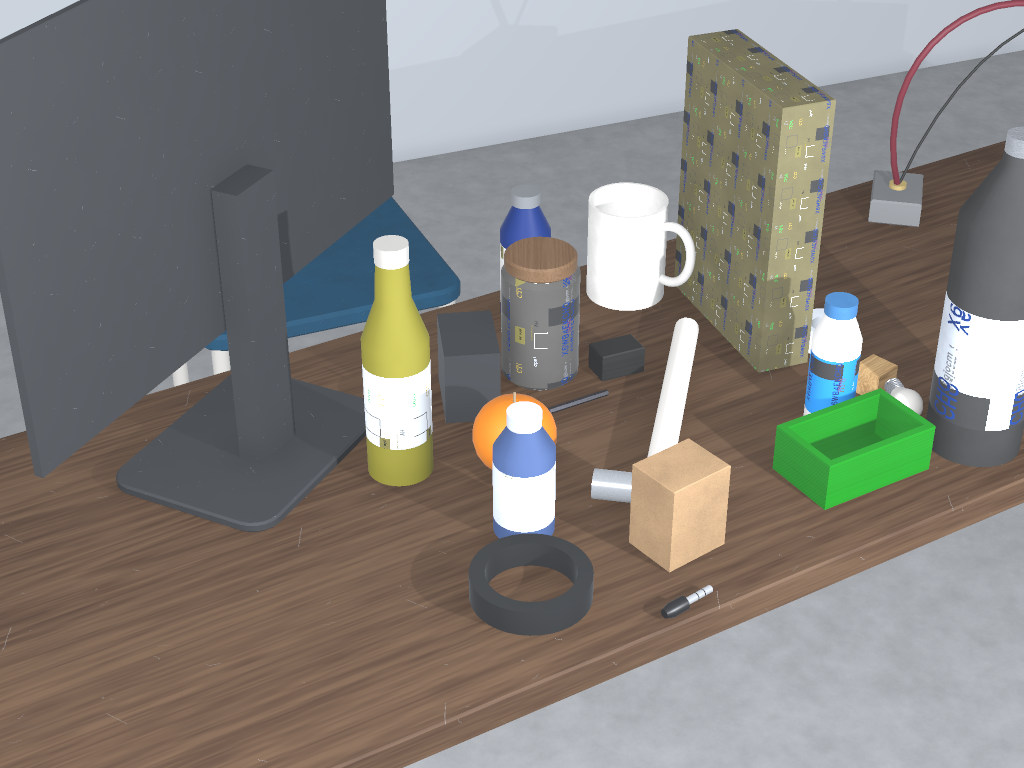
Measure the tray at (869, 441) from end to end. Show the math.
Physical size ≈ 14.0 cm
Edge pixels: (781, 475), (927, 420)
Apparent size = √((927 - 781)² + (475 - 420)²) = 156 px
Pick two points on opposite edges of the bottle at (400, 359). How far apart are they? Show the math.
Physical size ≈ 5.8 cm
Edge pixels: (362, 361), (429, 359)
Apparent size = √((429 - 362)² + (361 - 359)²) = 67 px
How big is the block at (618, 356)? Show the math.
Physical size ≈ 5.7 cm
Edge pixels: (588, 364), (644, 350)
Apparent size = √((644 - 588)² + (364 - 350)²) = 58 px
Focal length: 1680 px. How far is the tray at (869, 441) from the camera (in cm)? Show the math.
Distance = focal length × physical size / apparent size = 1680 × 14.0 / 156 = 150.8 cm
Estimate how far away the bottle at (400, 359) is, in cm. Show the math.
Distance = focal length × physical size / apparent size = 1680 × 5.8 / 67 = 145.4 cm
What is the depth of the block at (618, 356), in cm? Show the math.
Distance = focal length × physical size / apparent size = 1680 × 5.7 / 58 = 165.1 cm
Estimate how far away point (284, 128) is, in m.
1.48
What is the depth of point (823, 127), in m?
1.55
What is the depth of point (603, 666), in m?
1.33
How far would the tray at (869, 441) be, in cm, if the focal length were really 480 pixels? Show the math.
Distance = focal length × physical size / apparent size = 480 × 14.0 / 156 = 43.1 cm
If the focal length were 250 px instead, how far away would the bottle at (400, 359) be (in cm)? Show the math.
Distance = focal length × physical size / apparent size = 250 × 5.8 / 67 = 21.6 cm
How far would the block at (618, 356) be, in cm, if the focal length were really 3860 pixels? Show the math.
Distance = focal length × physical size / apparent size = 3860 × 5.7 / 58 = 379.3 cm
